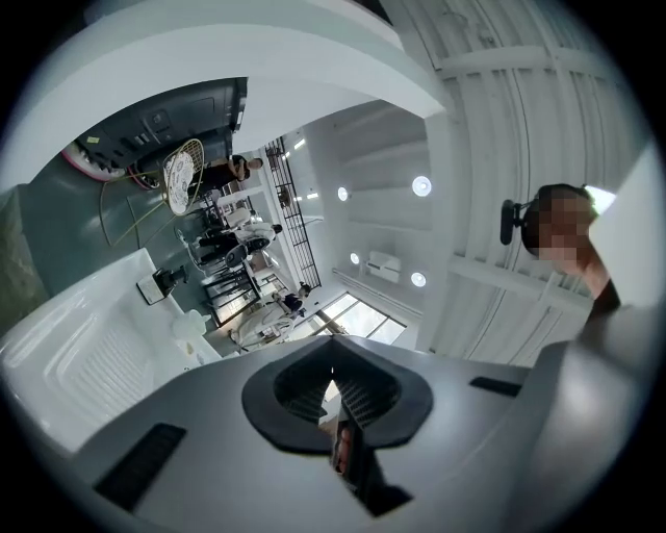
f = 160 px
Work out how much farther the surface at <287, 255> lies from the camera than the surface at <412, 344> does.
7.1 feet
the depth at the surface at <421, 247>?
16.1 feet
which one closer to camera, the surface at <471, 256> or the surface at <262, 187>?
the surface at <471, 256>
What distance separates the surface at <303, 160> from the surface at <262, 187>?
8.6 feet
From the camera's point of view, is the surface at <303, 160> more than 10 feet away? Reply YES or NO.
YES
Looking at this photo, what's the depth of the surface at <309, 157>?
19.4 feet
